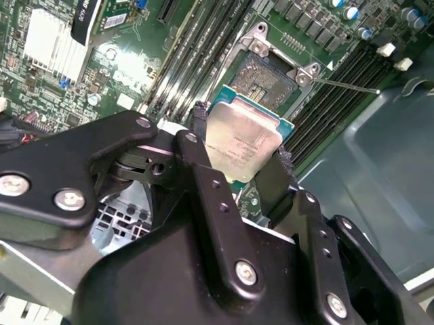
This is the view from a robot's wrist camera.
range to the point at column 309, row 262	7.8 cm
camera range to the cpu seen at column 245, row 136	14.3 cm
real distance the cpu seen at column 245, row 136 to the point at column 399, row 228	11.5 cm
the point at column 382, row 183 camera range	19.2 cm
